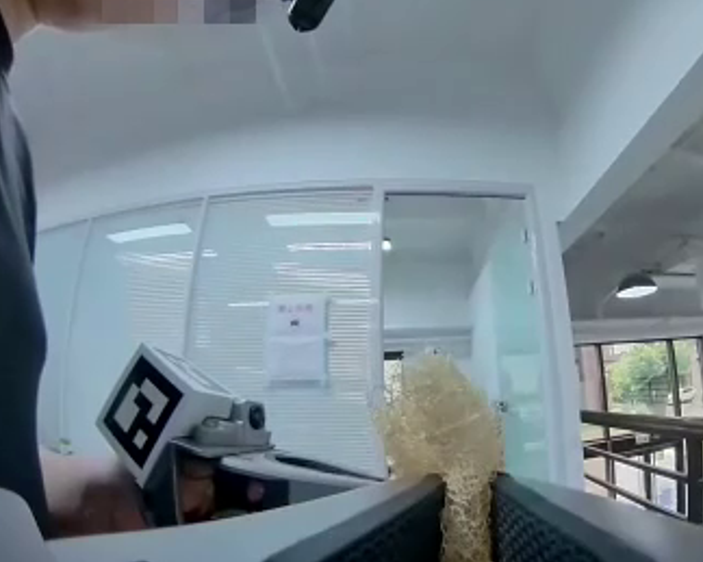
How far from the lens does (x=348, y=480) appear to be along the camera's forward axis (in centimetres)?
18.3

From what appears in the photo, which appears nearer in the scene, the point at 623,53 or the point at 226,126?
the point at 623,53

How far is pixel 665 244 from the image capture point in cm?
327.1

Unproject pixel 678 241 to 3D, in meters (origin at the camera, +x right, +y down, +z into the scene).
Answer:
(4.641, -0.722, 3.197)

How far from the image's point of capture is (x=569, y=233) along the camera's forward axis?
1.732 m

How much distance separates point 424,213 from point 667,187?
3215mm

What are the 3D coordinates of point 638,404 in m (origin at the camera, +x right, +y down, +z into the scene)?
(4.566, 2.053, 3.704)

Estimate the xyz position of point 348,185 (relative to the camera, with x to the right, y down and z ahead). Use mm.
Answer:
(-34, -555, 1947)

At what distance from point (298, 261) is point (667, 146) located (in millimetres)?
1892

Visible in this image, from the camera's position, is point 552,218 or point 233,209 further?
point 233,209

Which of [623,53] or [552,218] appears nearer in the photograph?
[623,53]

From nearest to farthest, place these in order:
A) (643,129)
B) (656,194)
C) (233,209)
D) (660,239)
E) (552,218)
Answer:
1. (643,129)
2. (552,218)
3. (233,209)
4. (656,194)
5. (660,239)

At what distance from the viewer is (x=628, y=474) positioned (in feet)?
11.220

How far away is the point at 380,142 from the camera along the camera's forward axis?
6.624 feet

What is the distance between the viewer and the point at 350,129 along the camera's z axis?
82.09 inches

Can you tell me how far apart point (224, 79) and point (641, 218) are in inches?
192.36

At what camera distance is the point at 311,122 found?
7.065 feet

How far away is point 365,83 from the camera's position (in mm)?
2181

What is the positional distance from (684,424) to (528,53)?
2529 millimetres

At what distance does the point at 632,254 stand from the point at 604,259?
483 millimetres

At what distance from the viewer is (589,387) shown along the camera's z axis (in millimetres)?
4030

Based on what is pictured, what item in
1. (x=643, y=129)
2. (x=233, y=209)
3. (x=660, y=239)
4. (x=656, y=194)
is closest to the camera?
(x=643, y=129)

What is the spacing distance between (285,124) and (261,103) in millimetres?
312
